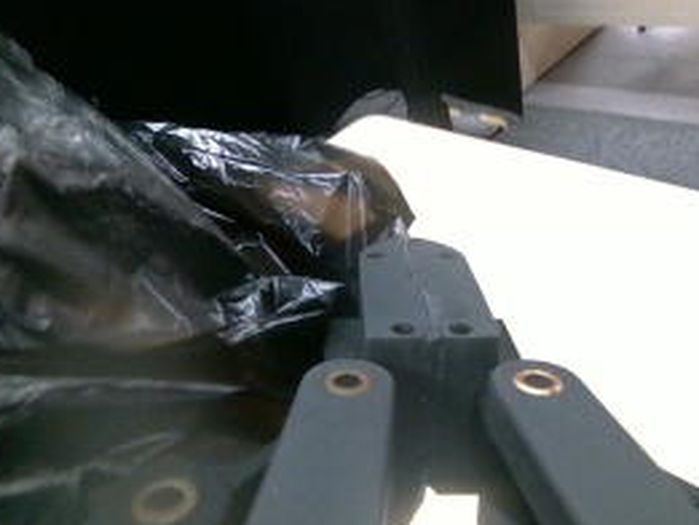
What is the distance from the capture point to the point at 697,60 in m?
1.691

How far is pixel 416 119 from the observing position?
1.754 metres

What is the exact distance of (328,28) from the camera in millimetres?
1628

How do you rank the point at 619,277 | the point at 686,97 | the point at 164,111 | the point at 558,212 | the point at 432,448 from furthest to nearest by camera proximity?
the point at 686,97 > the point at 164,111 > the point at 558,212 > the point at 619,277 > the point at 432,448

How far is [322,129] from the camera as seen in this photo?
1782 millimetres

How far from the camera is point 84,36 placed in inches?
48.28

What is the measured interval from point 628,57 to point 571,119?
36.9 centimetres

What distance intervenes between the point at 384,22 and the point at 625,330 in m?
1.433

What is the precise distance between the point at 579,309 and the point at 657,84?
1615 mm

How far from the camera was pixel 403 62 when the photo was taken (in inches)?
64.24

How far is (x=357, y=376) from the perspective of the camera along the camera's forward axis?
72 millimetres

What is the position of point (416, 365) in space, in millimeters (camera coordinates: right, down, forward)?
(9, 14, 81)

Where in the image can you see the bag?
(325, 218)

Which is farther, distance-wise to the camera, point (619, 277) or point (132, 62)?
point (132, 62)

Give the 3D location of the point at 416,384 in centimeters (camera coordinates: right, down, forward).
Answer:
(0.9, 1.7, 8.2)

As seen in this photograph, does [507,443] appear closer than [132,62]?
Yes

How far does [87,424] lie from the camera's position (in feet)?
0.302

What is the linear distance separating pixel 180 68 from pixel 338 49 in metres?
0.497
